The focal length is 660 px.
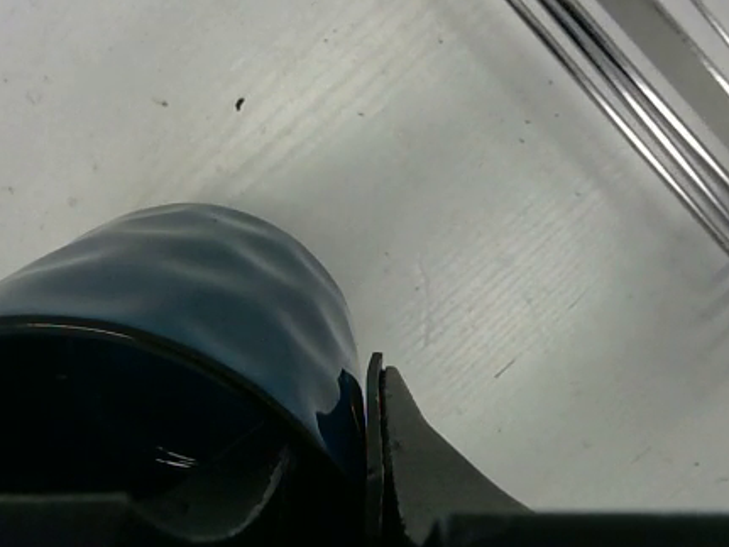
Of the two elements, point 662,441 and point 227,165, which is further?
point 662,441

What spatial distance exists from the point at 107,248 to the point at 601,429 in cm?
19.0

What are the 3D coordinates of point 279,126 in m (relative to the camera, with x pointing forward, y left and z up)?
(0.217, 0.027, 0.048)

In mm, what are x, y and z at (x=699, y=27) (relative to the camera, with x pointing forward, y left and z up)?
(217, -112, 82)

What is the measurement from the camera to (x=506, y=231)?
0.23 m

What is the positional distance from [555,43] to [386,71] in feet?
0.19

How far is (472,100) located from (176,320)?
15.0 centimetres

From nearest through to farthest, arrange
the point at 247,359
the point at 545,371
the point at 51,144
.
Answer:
the point at 247,359, the point at 51,144, the point at 545,371

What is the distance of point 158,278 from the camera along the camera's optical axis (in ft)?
0.36

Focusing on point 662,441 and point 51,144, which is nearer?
point 51,144

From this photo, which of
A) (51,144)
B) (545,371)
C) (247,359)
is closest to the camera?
(247,359)

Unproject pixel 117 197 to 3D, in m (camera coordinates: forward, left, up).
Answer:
(0.218, 0.081, 0.025)

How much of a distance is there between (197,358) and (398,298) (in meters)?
0.14

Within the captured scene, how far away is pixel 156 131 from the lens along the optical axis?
21.5 centimetres

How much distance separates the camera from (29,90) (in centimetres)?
21.1

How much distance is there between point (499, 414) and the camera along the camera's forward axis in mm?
237

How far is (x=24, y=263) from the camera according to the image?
220 millimetres

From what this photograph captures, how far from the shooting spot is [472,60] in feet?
0.71

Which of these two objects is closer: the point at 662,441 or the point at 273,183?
the point at 273,183

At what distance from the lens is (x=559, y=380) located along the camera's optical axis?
0.24m

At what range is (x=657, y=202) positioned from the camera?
22.7 cm

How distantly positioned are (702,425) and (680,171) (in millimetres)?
96
